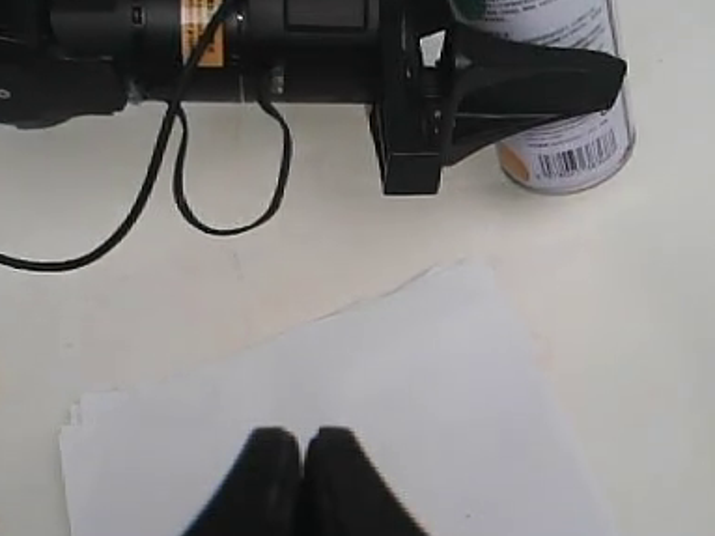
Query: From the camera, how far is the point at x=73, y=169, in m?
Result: 0.550
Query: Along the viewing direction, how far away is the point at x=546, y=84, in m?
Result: 0.352
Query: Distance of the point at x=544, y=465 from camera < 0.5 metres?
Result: Yes
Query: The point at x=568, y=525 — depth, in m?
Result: 0.377
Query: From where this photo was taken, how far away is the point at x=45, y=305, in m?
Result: 0.496
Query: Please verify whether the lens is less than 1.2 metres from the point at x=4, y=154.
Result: Yes
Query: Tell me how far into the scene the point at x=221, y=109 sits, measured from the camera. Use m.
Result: 0.550
